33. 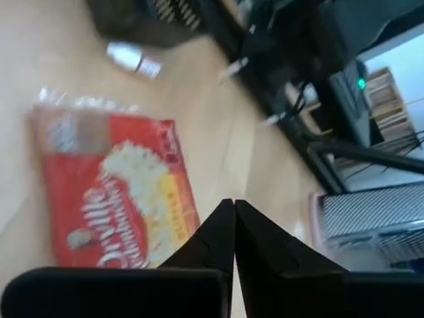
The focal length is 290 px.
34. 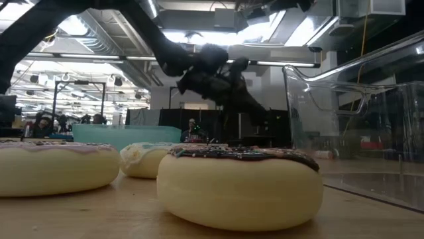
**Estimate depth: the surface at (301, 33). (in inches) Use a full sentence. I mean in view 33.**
Along the camera's viewing axis, the surface at (301, 33) is 15.2 in out.

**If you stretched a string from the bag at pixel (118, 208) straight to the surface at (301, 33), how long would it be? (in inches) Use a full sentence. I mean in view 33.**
The surface at (301, 33) lies at a distance from the bag at pixel (118, 208) of about 13.2 in.

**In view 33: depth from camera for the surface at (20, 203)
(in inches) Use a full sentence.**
In camera coordinates, the surface at (20, 203) has a depth of 6.0 in.

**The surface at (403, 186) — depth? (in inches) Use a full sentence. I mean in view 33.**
The surface at (403, 186) is at a depth of 16.7 in.

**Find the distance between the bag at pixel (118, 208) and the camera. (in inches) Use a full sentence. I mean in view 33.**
The depth at the bag at pixel (118, 208) is 7.6 in.

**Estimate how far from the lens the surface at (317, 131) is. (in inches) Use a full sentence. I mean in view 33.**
The surface at (317, 131) is at a depth of 24.2 in.

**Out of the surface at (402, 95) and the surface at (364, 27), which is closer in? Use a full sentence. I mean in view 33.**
Of the surface at (364, 27) and the surface at (402, 95), the one nearer the lens is the surface at (364, 27).

